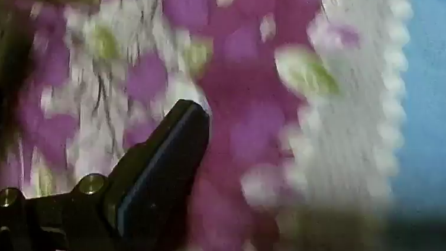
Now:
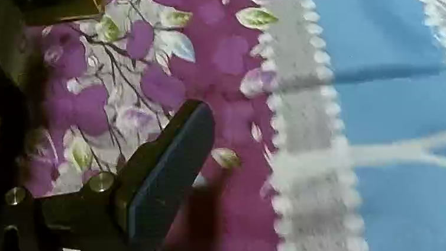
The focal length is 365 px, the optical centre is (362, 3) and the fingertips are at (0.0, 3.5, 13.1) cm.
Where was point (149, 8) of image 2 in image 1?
[153, 25]
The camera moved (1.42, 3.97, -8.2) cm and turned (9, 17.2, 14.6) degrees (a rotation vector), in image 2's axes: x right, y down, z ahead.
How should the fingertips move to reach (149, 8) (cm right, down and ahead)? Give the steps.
In image 1: (153, 25)
Lens distortion: noticeable, but triangulation still works here
With the camera's turn undone = (153, 25) rotated by (-9, -17.2, -14.6) degrees = (-15, 184)
Disparity in y = 184 - 8 = 176 px
Pixels from centre = 184 - 3 = 181 px
Depth = (focal length * move down - pixels from centre * move ahead) / disparity = (365 * 3.97 - 181 * (-8.2)) / 176 = (1449.05 - (-1484.2)) / 176 = 2933.25 / 176 = 16.7 cm
Right of the camera ~ -11.2 cm
Down from the camera ~ 0.3 cm
From the fingertips = (right, down, depth) - fingertips = (-11.2, 0.3, 16.7) - (0.0, 3.5, 13.1) = (-11.2, -3.2, 3.6) cm
Between the fingers? no
